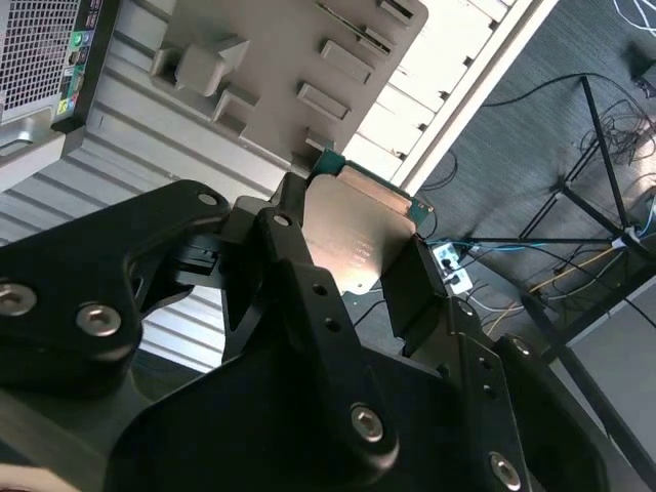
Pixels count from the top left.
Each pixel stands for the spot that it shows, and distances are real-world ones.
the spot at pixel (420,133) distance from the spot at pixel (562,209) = 1.2 m
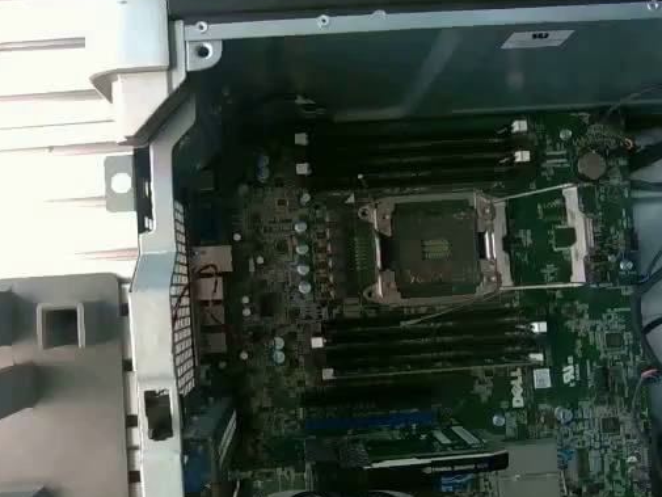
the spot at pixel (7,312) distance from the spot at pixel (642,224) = 0.5 m
